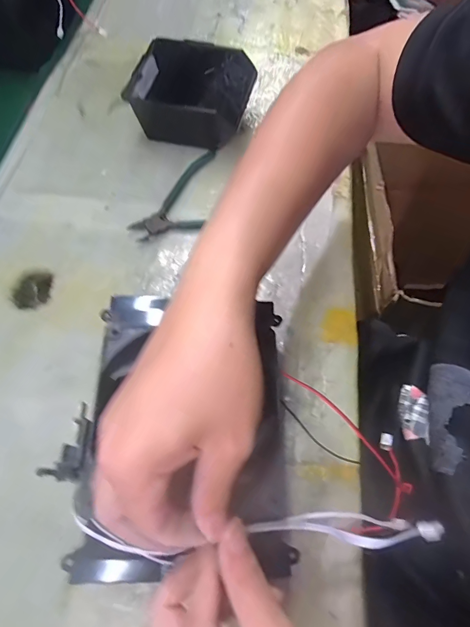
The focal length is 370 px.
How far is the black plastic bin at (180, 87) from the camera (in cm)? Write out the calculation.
Edges: (123, 88), (245, 110)
Real size ≈ 15.1 cm
Size in the image = √((245 − 123)² + (110 − 88)²) = 124 px
Distance from the camera = focal length × real size / size in the image = 370 × 15.1 / 124 = 45.1 cm
